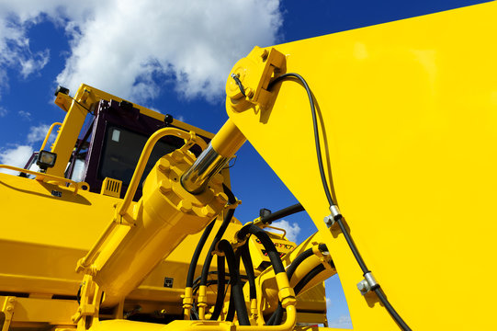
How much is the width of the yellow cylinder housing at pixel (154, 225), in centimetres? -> 29
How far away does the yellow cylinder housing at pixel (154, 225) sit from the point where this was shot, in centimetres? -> 246
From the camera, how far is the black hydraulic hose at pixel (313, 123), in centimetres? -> 175
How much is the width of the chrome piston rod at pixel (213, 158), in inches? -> 5
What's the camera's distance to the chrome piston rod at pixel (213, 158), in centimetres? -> 231
